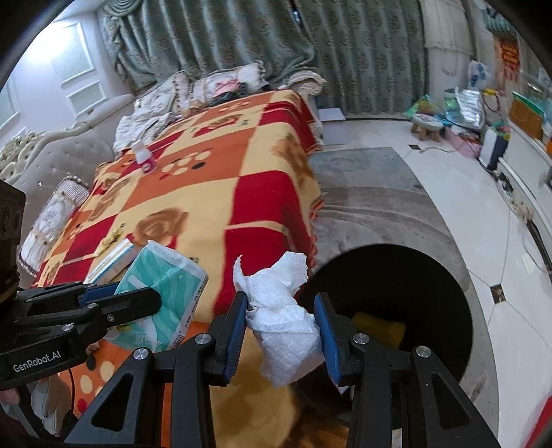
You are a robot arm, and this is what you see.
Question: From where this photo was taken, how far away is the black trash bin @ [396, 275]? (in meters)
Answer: Around 0.239m.

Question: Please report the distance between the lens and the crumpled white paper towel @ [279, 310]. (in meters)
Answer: Around 0.096m.

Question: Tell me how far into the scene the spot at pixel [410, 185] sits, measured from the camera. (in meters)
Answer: Around 0.938m.

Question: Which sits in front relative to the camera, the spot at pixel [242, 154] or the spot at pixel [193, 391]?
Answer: The spot at pixel [193, 391].

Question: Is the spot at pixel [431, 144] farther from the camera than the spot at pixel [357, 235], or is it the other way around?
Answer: The spot at pixel [431, 144].

